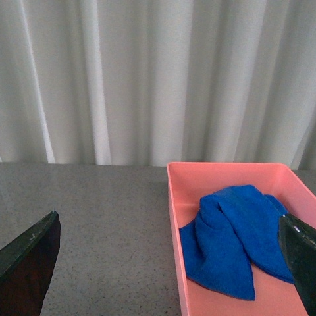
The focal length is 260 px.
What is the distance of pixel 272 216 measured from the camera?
0.465 meters

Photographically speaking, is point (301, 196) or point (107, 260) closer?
point (107, 260)

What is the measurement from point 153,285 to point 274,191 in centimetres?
33.3

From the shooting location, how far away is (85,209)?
21.44 inches

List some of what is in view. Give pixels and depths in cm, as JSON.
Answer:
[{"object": "blue towel", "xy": [232, 233], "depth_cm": 43.1}, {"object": "salmon-pink bin", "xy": [174, 224], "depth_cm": 41.0}]

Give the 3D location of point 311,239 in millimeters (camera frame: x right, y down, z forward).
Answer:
(48, 26, 84)

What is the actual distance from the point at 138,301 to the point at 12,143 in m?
0.551

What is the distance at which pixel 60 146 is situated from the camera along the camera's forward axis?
0.689 m

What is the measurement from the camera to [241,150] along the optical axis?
70.1 centimetres

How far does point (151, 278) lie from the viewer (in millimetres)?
406

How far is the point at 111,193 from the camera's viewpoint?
59.9cm

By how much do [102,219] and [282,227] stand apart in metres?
0.458

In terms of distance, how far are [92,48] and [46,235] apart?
22.01 inches

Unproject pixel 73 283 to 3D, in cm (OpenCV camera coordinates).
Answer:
(-13.1, 19.4, 39.3)

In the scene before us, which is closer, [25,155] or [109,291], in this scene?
[109,291]

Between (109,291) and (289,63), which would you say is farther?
(289,63)

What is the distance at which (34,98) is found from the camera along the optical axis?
62.4 cm

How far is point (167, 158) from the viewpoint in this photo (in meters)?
0.713
